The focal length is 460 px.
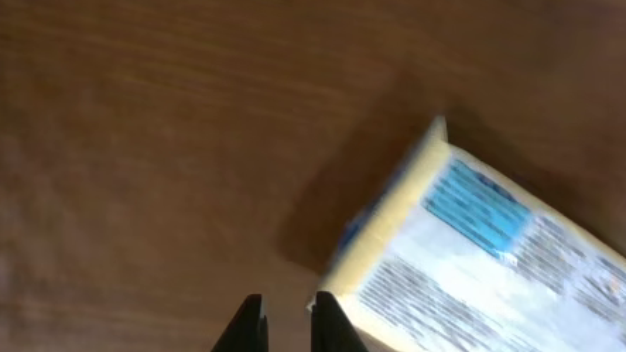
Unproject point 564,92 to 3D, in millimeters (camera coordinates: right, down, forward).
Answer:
(158, -53, 292)

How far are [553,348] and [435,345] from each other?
0.225 ft

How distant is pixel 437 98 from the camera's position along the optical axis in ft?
0.939

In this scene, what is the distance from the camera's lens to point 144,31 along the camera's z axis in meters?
0.267

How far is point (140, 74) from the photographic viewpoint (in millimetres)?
270

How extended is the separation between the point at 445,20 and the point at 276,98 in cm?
11.4

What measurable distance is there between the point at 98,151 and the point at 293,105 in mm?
123

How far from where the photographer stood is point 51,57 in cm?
26.5

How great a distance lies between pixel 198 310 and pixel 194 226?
0.179ft

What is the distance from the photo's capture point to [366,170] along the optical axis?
289 mm

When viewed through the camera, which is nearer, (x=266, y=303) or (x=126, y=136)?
(x=126, y=136)

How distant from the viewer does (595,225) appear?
30.6cm

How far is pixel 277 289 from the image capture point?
29.6 cm

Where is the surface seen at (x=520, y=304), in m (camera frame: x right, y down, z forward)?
(0.121, 0.075, 0.277)

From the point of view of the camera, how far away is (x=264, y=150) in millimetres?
282

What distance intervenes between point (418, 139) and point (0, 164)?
0.258m

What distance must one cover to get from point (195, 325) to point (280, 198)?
0.099 metres

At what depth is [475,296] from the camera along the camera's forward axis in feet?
0.907

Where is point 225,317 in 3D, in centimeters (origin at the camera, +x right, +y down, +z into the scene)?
(-5.7, 9.0, 29.6)
